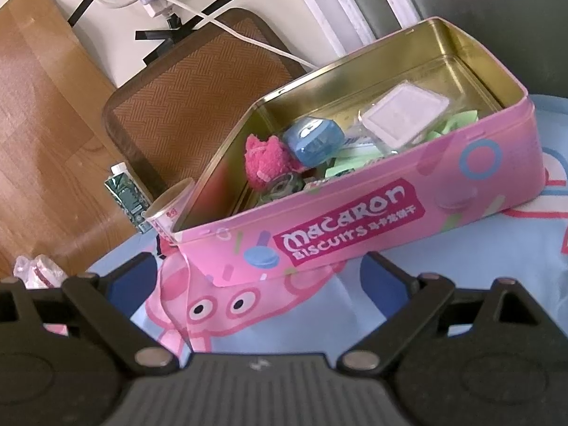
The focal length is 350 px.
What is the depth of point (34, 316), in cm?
6.2
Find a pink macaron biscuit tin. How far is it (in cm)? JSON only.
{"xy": [360, 219], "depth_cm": 22.7}
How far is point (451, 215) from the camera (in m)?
0.21
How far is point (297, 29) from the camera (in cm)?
68.2
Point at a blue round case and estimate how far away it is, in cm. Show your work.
Pixel: (313, 142)
Opposite edges: (295, 157), (335, 122)
Apparent size = √((335 − 295)² + (157 − 122)²) = 53 px
Physical size ≈ 5.3 cm
Distance = focal length × physical size / apparent size = 350 × 5.3 / 53 = 35.0 cm
